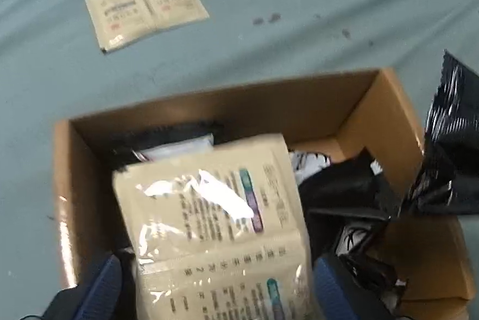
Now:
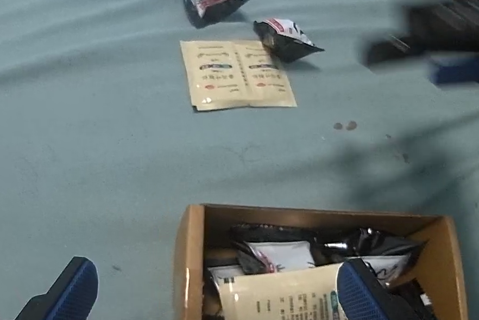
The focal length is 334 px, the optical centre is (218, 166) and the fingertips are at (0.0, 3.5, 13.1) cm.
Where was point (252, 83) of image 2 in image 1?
[157, 9]
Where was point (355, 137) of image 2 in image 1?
[279, 27]
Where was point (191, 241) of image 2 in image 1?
[57, 156]
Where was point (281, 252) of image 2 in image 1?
[179, 150]
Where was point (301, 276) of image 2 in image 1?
[200, 157]
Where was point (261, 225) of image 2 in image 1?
[149, 129]
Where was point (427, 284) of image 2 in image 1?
[377, 148]
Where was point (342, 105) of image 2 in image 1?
[261, 2]
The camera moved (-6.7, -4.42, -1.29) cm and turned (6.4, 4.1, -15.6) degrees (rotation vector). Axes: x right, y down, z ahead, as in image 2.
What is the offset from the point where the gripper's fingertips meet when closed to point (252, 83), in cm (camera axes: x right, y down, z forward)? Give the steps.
Same point in image 1: (157, 9)
Lens distortion: large, but it mostly cancels out here
Without the rotation = (157, 9) rotated by (-6.4, -4.1, 15.6) degrees = (174, 37)
Parallax in x = 174 - 252 = -78 px
Pixels from centre = 174 - 218 = -44 px
Depth = (focal length · move right - pixels from centre · move ahead) / parallax = (334 · (-6.7) - (-44) · (-1.29)) / (-78) = (-2237.8 - 56.76) / (-78) = -2294.56 / (-78) = 29.4 cm
Right of the camera ≈ 3.1 cm
Down from the camera ≈ -7.5 cm
Offset = (right, down, depth) - fingertips = (3.1, -7.5, 29.4) - (0.0, 3.5, 13.1) = (3.1, -11.0, 16.3) cm
Is that point where the fingertips would close? no
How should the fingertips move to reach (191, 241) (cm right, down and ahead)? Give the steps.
Same point in image 1: (57, 156)
Lens distortion: large, but it mostly cancels out here
Without the rotation = (57, 156) rotated by (-6.4, -4.1, 15.6) degrees = (31, 145)
Parallax in x = 31 - 191 = -160 px
Pixels from centre = 31 - 218 = -187 px
Depth = (focal length · move right - pixels from centre · move ahead) / parallax = (334 · (-6.7) - (-187) · (-1.29)) / (-160) = (-2237.8 - 241.23) / (-160) = -2479.03 / (-160) = 15.5 cm
Right of the camera = (x - centre x) · depth / focal length = (191 - 218) · 15.5 / 334 = -1.3 cm
Down from the camera = (y - centre y) · depth / focal length = (241 - 166) · 15.5 / 334 = 3.5 cm
Offset = (right, down, depth) - fingertips = (-1.3, 3.5, 15.5) - (0.0, 3.5, 13.1) = (-1.3, 0.0, 2.4) cm
Is that point where the fingertips would close? no
